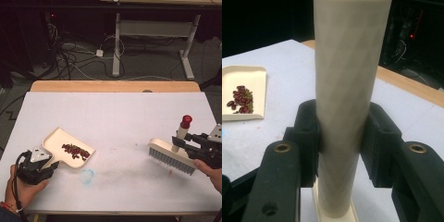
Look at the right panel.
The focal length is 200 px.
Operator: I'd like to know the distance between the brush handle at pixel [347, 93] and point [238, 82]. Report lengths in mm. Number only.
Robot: 432
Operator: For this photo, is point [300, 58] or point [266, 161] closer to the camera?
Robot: point [266, 161]
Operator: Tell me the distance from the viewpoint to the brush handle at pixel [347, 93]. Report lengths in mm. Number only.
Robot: 75
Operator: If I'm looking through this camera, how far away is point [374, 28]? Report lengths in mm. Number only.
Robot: 63
